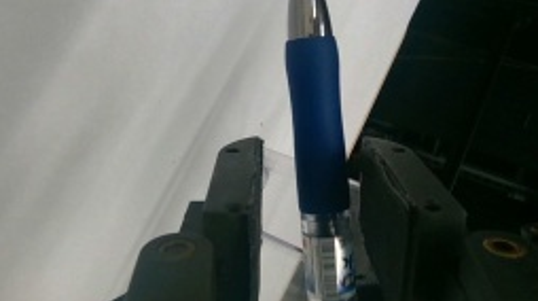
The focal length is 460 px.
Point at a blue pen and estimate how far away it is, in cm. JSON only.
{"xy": [312, 60], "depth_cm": 9.5}
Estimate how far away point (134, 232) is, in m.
0.193
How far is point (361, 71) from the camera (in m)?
0.422
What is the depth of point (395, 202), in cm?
8.2
